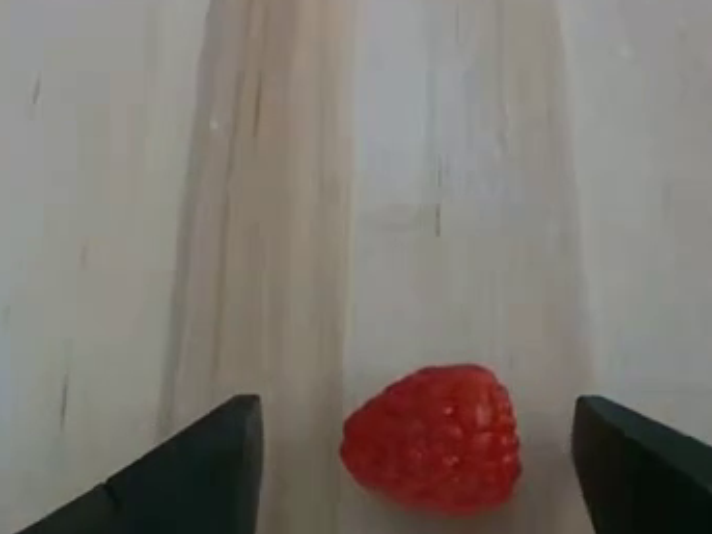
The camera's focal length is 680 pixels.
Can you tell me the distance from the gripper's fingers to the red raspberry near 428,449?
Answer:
0.8 centimeters
